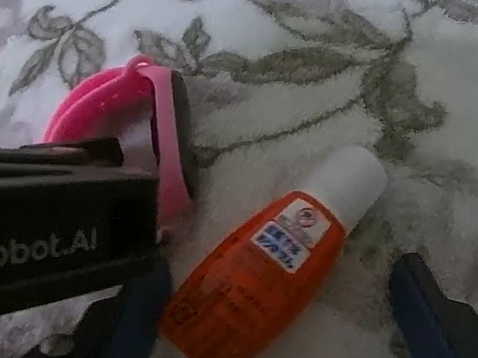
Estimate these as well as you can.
**Question:** If the white cap at pixel (351, 184) were turned to face away from the watch, which way would it face in the image, right or left?
**Answer:** Right

**Question:** If a pointer moved straight across the picture from right to left, would it pass the white cap at pixel (351, 184) before the watch?
**Answer:** Yes

